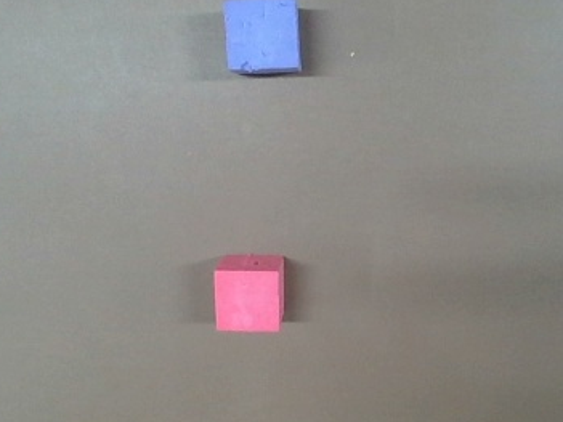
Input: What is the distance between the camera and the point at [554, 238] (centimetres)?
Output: about 60.4 cm
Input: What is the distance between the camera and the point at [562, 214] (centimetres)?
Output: about 60.0 cm
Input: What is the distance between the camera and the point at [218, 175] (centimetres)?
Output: about 62.1 cm
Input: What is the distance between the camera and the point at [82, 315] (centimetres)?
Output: about 65.6 cm
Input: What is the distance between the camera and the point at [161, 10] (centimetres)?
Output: about 60.0 cm
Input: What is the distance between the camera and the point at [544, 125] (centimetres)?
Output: about 58.9 cm
